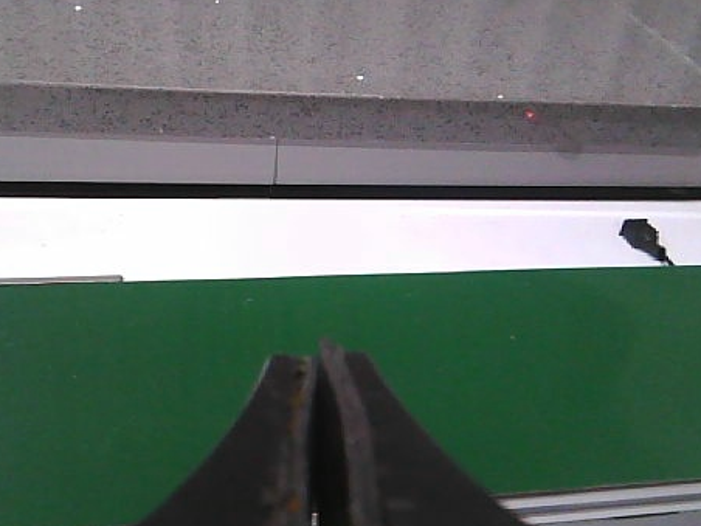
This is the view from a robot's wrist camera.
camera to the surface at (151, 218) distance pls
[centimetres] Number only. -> 57.7
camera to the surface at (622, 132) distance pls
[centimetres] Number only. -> 62.7
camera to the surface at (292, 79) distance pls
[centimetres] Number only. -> 57.7
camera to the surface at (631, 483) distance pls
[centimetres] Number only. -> 34.9
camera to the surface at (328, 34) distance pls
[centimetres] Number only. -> 66.1
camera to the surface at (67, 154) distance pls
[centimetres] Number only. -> 57.2
